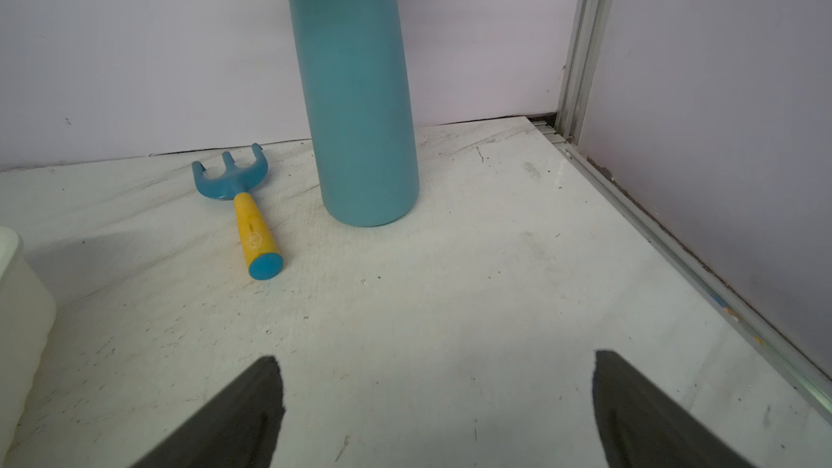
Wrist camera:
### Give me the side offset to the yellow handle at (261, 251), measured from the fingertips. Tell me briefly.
Around 0.139 m left.

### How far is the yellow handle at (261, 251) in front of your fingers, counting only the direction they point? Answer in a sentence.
I'd say 0.145 m.

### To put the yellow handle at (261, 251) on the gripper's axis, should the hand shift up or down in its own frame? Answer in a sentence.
You'd move down.

